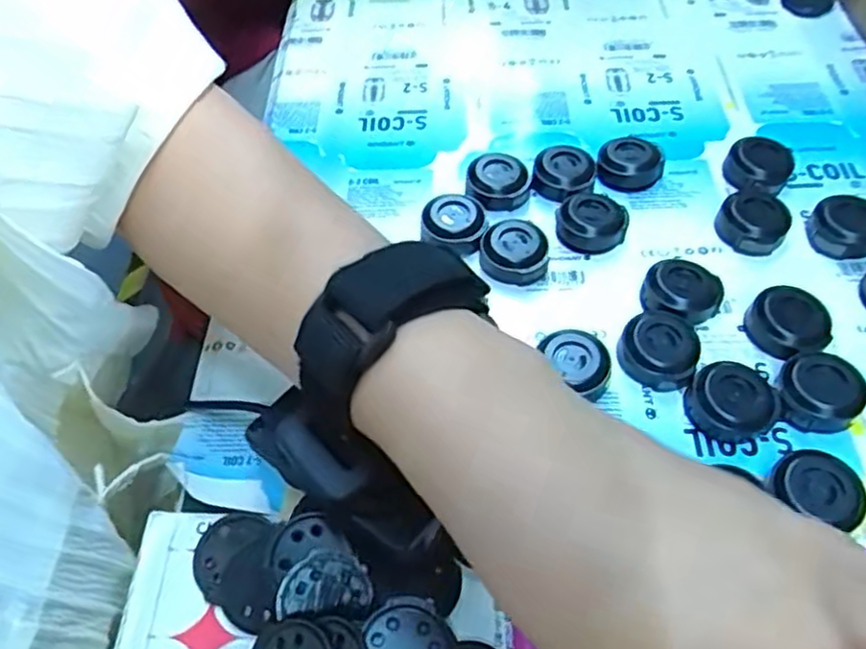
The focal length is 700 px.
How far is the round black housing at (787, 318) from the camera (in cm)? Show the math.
Edges: (742, 325), (831, 325)
Actual size ~ 3.6 cm
Size in the image = 831 - 742 = 89 px
Distance = focal length * actual size / size in the image = 700 * 3.6 / 89 = 28.3 cm
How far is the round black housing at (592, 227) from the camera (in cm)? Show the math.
Edges: (555, 223), (628, 223)
Actual size ~ 3.3 cm
Size in the image = 628 - 555 = 73 px
Distance = focal length * actual size / size in the image = 700 * 3.3 / 73 = 31.6 cm
